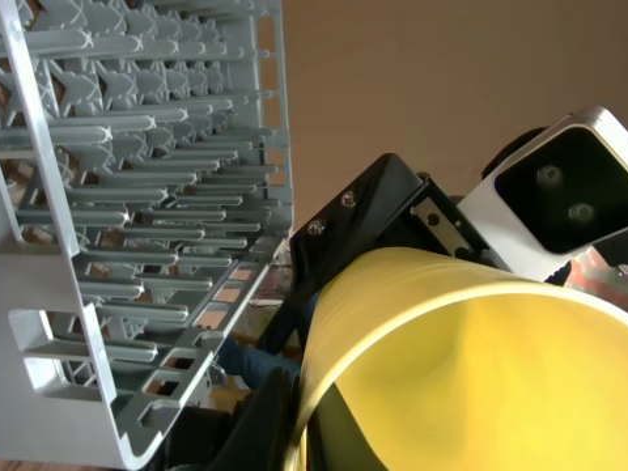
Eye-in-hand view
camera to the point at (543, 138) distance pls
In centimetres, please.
The depth is 16.1 centimetres.

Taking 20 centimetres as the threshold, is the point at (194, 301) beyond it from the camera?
yes

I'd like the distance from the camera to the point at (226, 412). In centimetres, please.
I'd say 46.4 centimetres.

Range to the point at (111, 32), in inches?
Estimated at 14.1 inches.

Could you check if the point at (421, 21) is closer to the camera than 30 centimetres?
no

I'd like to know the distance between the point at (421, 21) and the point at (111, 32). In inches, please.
Around 20.4 inches, point to point.

